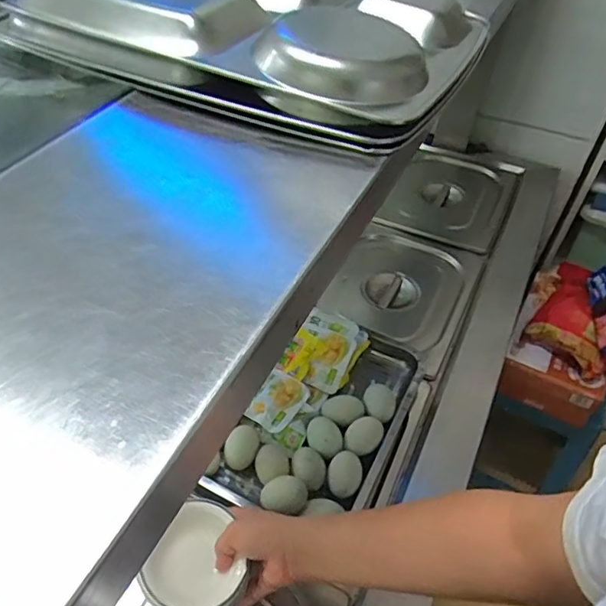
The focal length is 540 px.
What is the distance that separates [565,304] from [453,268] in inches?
14.38

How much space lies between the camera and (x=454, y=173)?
136.9 centimetres

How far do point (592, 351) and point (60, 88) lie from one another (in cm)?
112.2

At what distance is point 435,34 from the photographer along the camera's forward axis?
1.387ft

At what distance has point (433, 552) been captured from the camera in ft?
1.45

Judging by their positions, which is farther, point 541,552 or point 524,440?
point 524,440

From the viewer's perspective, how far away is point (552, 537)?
39.7 cm

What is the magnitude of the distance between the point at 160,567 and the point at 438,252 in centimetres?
75.0

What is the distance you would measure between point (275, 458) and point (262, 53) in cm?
51.5

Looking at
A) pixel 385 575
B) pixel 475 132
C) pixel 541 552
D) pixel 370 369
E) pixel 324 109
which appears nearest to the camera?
pixel 324 109

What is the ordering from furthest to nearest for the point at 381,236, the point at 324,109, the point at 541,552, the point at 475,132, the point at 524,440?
the point at 524,440 → the point at 475,132 → the point at 381,236 → the point at 541,552 → the point at 324,109

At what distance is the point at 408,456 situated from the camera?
2.508 feet

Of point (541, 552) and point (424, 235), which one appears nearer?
point (541, 552)

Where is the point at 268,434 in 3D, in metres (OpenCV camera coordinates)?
(-0.047, 0.178, 0.721)

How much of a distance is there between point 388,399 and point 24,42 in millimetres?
588

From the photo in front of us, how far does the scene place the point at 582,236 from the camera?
4.418ft

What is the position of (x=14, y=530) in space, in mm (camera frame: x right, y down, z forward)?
(-635, 503, 1139)

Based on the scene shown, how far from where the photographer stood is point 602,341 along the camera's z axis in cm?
114.1

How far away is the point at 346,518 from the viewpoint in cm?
49.9

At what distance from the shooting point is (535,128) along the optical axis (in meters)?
1.46

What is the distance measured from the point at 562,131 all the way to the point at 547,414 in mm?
814

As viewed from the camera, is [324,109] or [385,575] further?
[385,575]

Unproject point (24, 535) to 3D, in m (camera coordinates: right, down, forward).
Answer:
(-0.612, 0.511, 1.136)
